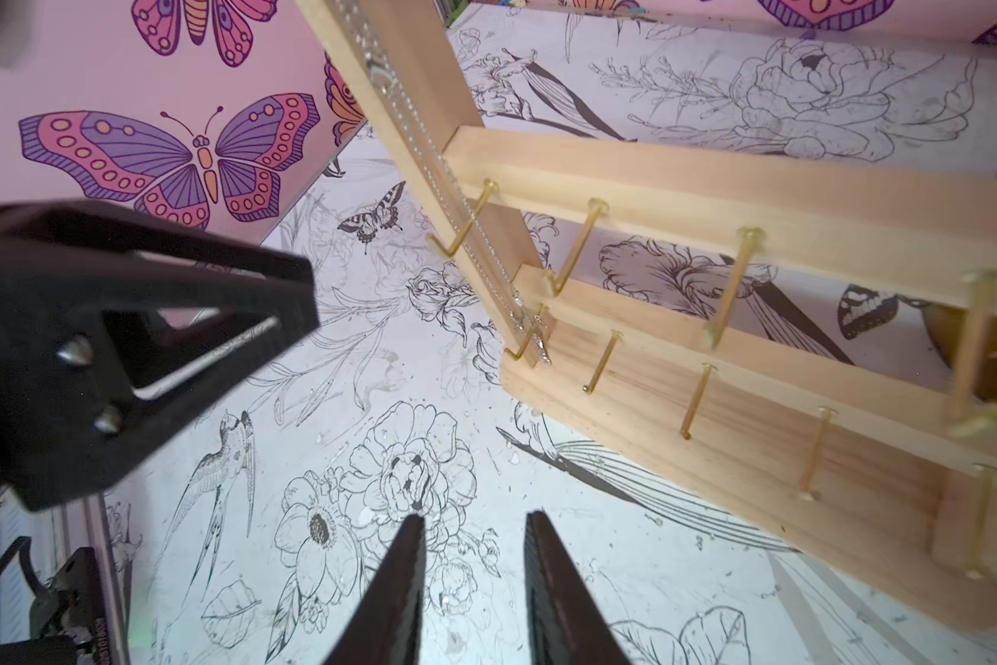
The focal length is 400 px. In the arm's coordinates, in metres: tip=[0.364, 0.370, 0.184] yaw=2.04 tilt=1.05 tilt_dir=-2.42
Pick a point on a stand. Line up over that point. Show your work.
Stand: at (714, 184)
Where the gripper would land: (590, 555)
Gap right in the picture ≈ 0.069 m
Gap up in the picture ≈ 0.072 m
Picture right, in the arm's axes = (cos(yaw), sin(yaw)) = (cos(2.04), sin(2.04)) = (-0.452, 0.892)
Picture up, in the arm's axes = (-sin(yaw), cos(yaw)) = (-0.892, -0.452)
Move = gap right * picture right + gap up * picture up = 0.069 * (-0.452, 0.892) + 0.072 * (-0.892, -0.452) = (-0.095, 0.029) m
New position = tip + move = (0.364, 0.370) + (-0.095, 0.029) = (0.269, 0.399) m
Distance to move = sqrt((-0.095)^2 + 0.029^2) = 0.099 m
Lined up before the move (within 0.02 m)? 0.099 >= 0.02, so no
